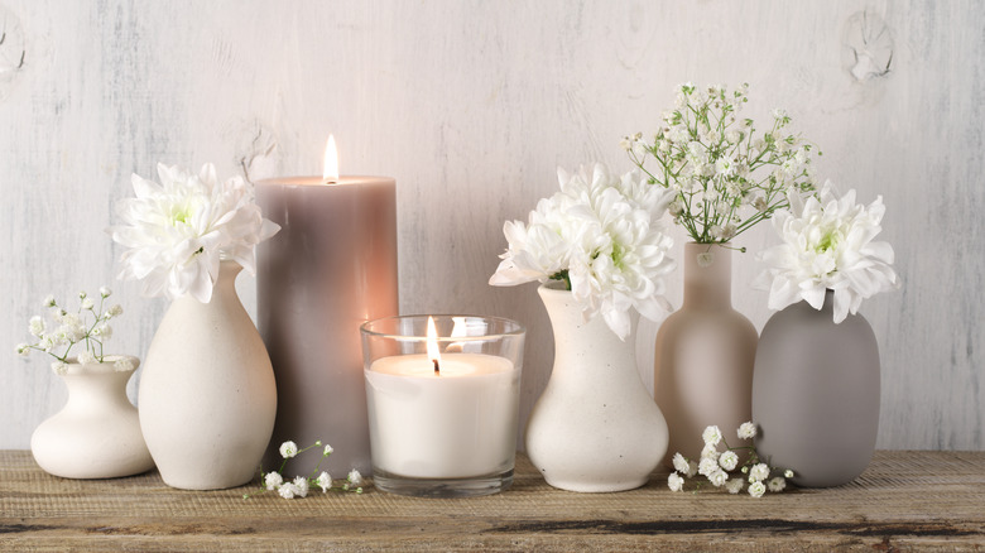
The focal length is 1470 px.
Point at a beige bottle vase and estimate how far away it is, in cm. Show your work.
Pixel: (704, 356)
Edge pixels: (696, 460), (711, 245)
Size in pixels = √((711 - 696)² + (460 - 245)²) = 216 px
Physical size ≈ 11.0 cm
Distance from the camera = focal length × physical size / size in pixels = 1470 × 11.0 / 216 = 74.9 cm
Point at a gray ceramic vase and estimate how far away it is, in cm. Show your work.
Pixel: (816, 394)
Edge pixels: (806, 303), (821, 485)
Size in pixels = √((821 - 806)² + (485 - 303)²) = 183 px
Physical size ≈ 8.9 cm
Distance from the camera = focal length × physical size / size in pixels = 1470 × 8.9 / 183 = 71.5 cm
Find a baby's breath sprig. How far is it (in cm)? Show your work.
Pixel: (722, 163)
Edge pixels: (624, 138), (813, 188)
Size in pixels = √((813 - 624)² + (188 - 138)²) = 196 px
Physical size ≈ 10.0 cm
Distance from the camera = focal length × physical size / size in pixels = 1470 × 10.0 / 196 = 75.0 cm
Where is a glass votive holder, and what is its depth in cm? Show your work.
Pixel: (442, 403)
Edge pixels: (441, 316), (443, 496)
Size in pixels = √((443 - 441)² + (496 - 316)²) = 180 px
Physical size ≈ 8.9 cm
Distance from the camera = focal length × physical size / size in pixels = 1470 × 8.9 / 180 = 72.7 cm
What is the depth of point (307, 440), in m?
0.75
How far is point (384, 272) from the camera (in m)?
0.76
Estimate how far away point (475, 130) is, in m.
0.81
